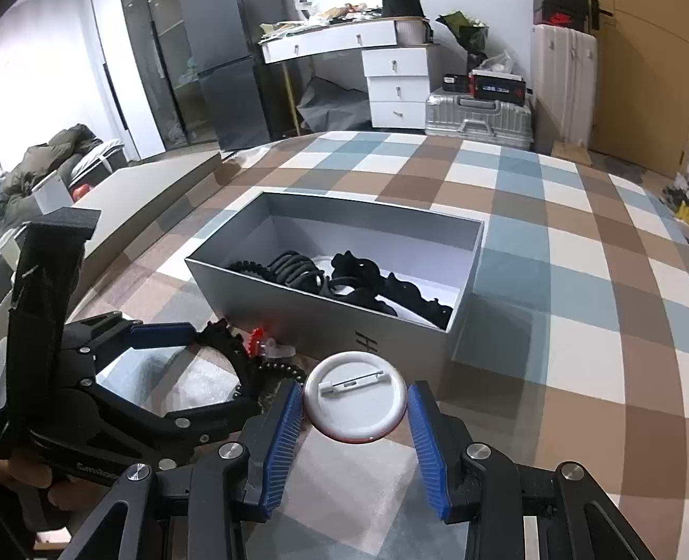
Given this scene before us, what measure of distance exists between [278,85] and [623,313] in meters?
2.195

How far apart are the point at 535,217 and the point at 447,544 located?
0.313 meters

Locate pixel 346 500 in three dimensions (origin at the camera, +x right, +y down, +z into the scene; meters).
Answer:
(0.000, 0.113, 0.139)

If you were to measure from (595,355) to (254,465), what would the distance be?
0.739 feet

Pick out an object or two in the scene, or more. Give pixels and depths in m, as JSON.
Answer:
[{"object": "round white pin badge", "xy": [355, 405], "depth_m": 0.116}, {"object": "white desk", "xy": [347, 41], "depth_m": 1.340}]

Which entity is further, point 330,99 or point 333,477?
point 330,99

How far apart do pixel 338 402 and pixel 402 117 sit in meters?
1.758

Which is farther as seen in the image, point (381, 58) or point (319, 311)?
point (381, 58)

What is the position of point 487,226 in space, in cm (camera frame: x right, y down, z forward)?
(14.0, -5.5, 29.5)

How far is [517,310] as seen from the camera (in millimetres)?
214

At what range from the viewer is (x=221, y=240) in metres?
0.237

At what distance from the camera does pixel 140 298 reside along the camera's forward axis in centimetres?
29.3

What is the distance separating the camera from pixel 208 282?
21.3cm

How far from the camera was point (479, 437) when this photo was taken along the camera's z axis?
0.502 feet

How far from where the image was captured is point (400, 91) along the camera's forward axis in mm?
1472

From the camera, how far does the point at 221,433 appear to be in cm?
13.8

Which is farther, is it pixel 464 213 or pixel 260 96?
pixel 260 96

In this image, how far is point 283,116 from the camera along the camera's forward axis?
77.36 inches
